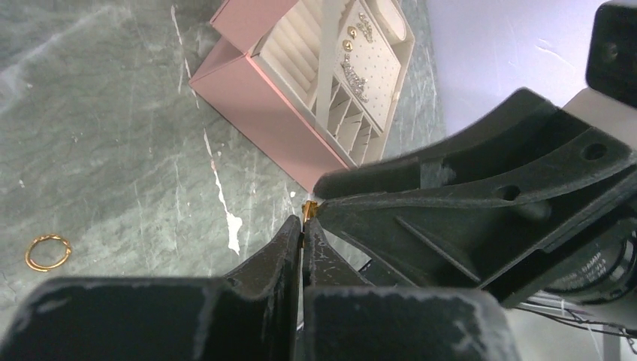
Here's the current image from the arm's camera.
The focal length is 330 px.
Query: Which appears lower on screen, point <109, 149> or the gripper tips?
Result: the gripper tips
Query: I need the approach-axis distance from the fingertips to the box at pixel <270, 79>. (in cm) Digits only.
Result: 12.1
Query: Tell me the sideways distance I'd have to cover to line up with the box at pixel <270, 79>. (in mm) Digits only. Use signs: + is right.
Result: -28
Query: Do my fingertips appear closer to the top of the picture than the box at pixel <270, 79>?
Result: no
